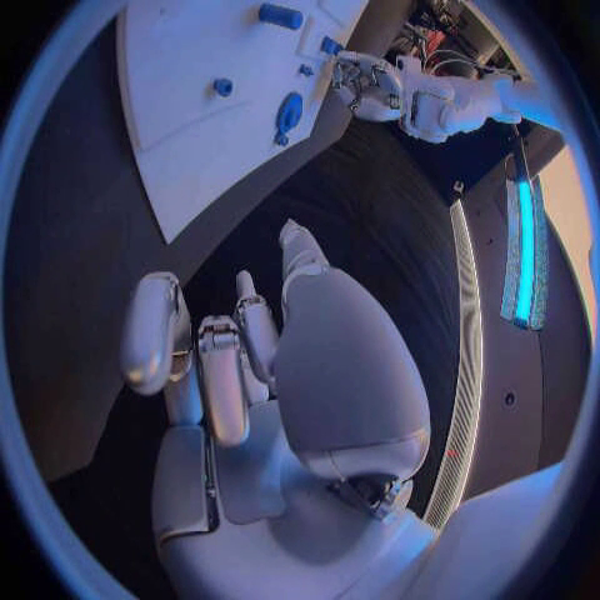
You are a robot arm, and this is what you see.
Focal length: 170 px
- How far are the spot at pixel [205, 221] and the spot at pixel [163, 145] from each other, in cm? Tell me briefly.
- Roughly 14.3 centimeters.
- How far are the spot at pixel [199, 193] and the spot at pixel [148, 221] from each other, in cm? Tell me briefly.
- Roughly 7.3 centimeters.
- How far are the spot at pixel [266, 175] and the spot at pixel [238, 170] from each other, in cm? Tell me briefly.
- Roughly 11.5 centimeters.
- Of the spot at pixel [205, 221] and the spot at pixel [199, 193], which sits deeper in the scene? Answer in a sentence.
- The spot at pixel [205, 221], it's more distant.
